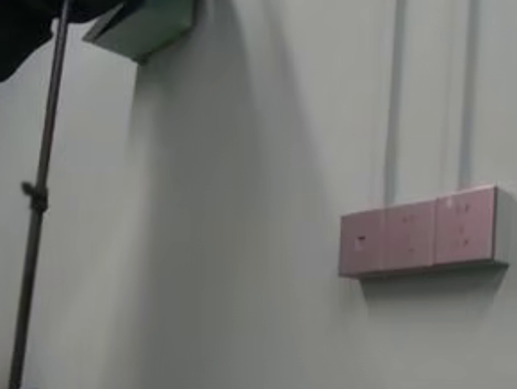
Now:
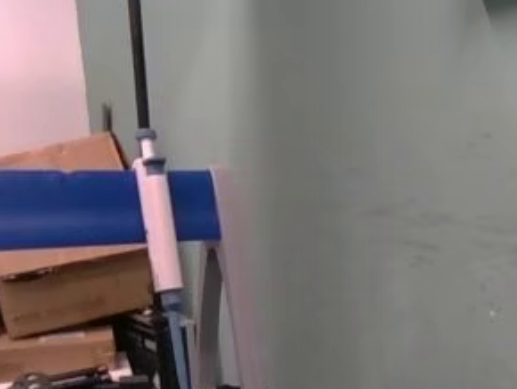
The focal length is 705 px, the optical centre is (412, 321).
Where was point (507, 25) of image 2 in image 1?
[381, 314]
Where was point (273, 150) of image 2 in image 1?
[147, 386]
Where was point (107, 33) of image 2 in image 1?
out of view
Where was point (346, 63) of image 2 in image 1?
[231, 318]
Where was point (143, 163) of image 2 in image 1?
out of view
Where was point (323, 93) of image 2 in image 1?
[205, 341]
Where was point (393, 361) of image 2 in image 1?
out of view
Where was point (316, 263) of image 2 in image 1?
out of view
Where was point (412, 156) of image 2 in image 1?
out of view
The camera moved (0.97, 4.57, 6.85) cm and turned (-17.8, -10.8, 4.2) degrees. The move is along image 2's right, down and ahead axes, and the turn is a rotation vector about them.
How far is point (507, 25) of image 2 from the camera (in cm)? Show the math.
In image 1: (381, 314)
Lens distortion: small
Without the rotation = (381, 314) rotated by (17.8, 10.8, -4.2) degrees = (509, 83)
Shift in y = 83 - 25 = 58 px
Pixels from centre = 83 - 321 = -238 px
Depth = (focal length × move down - pixels from centre × move ahead) / shift = (705 × 4.57 - (-238) × 6.85) / 58 = (3221.85 - (-1630.3)) / 58 = 4852.15 / 58 = 83.7 cm
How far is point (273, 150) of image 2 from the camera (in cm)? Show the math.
In image 1: (147, 386)
Lens distortion: small
Without the rotation = (147, 386) rotated by (17.8, 10.8, -4.2) degrees = (285, 180)
Shift in y = 180 - 150 = 30 px
Pixels from centre = 180 - 321 = -141 px
Depth = (focal length × move down - pixels from centre × move ahead) / shift = (705 × 4.57 - (-141) × 6.85) / 30 = (3221.85 - (-965.85)) / 30 = 4187.7 / 30 = 139.6 cm
